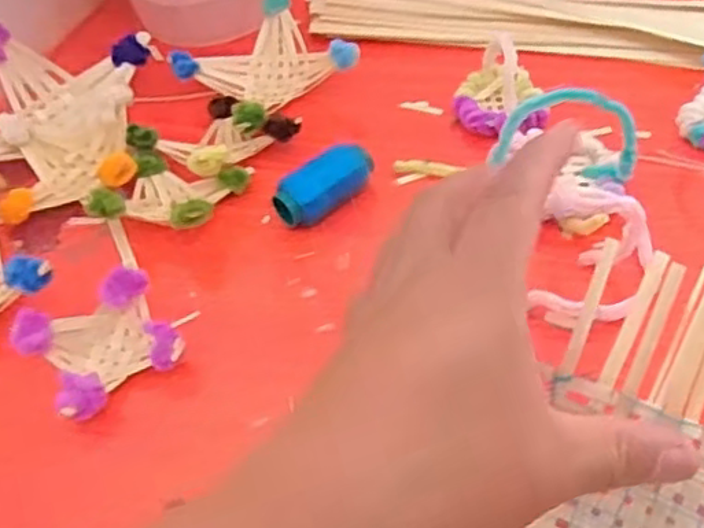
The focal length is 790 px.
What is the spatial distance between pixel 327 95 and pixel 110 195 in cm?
14.5

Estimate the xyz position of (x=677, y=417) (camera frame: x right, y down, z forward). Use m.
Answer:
(0.103, 0.049, 0.237)

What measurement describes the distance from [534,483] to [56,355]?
0.781 ft

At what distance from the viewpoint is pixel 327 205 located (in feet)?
1.323

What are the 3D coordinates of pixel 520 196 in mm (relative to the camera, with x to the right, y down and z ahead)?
(51, -20, 233)

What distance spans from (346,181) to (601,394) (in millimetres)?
197

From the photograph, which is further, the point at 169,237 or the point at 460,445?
the point at 169,237

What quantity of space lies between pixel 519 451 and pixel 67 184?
346 mm

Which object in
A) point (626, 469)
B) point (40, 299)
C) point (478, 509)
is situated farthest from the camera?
point (40, 299)

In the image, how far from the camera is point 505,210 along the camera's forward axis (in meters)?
0.230

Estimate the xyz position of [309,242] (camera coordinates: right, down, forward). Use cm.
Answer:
(-2.0, -1.1, 40.9)

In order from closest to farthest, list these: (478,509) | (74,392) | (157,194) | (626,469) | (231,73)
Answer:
1. (478,509)
2. (626,469)
3. (74,392)
4. (157,194)
5. (231,73)

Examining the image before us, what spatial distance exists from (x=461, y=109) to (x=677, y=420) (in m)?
0.259

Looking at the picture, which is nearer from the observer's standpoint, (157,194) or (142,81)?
(157,194)

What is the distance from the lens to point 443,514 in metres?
0.184

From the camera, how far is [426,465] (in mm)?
185

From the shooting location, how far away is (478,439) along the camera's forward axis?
0.190 metres

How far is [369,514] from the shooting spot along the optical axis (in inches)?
7.08

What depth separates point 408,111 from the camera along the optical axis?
0.469 meters

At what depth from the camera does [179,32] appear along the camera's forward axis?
1.783 ft

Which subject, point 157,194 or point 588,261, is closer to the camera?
point 588,261

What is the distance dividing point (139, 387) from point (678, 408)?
23.1 cm

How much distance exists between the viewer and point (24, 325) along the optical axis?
14.14 inches
